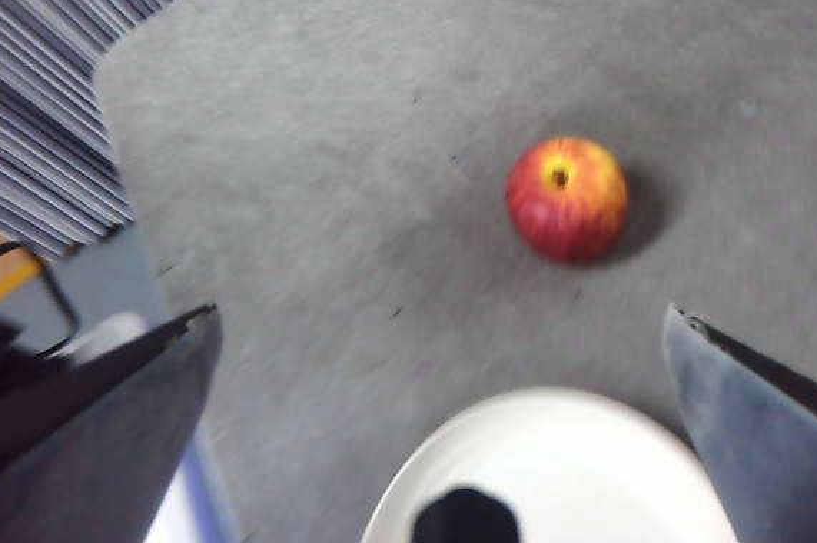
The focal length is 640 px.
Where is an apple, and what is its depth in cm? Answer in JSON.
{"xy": [564, 199], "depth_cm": 36.4}
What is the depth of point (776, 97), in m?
0.42
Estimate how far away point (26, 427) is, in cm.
7.5
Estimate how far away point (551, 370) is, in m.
0.38
